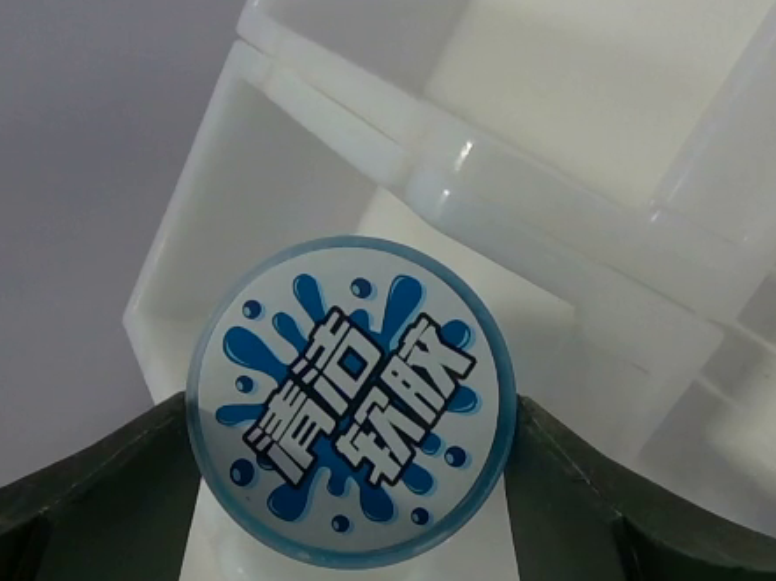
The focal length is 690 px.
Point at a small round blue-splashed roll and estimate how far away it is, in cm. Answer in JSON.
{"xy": [353, 381], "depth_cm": 12.5}
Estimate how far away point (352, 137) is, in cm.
16.9
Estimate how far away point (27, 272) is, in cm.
32.8
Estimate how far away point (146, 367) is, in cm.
24.5
